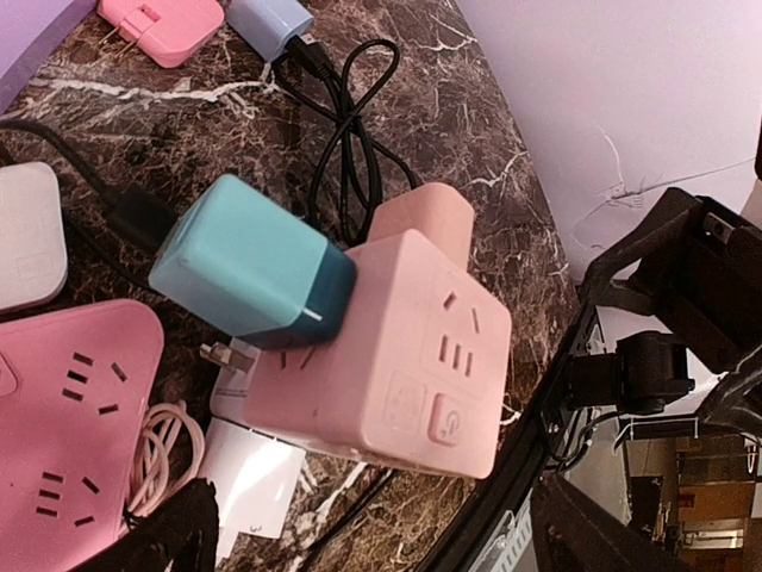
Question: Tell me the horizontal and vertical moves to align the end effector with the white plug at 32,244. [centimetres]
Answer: Relative to where the gripper currently aims, the white plug at 32,244 lies 12.8 cm left and 5.5 cm up.

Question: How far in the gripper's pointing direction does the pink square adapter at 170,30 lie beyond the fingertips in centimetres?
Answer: Only counting the approach direction, the pink square adapter at 170,30 is forward of the fingertip plane by 14.4 cm.

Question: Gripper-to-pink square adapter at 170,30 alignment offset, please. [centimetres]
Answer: Lining the jaws up with the pink square adapter at 170,30 requires a translation of 10.8 cm left and 14.2 cm up.

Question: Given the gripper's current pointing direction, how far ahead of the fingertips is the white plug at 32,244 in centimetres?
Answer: In the pointing direction, the distance still to close between the jaws and the white plug at 32,244 is 4.8 cm.

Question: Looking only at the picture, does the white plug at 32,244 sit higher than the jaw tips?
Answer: Yes.

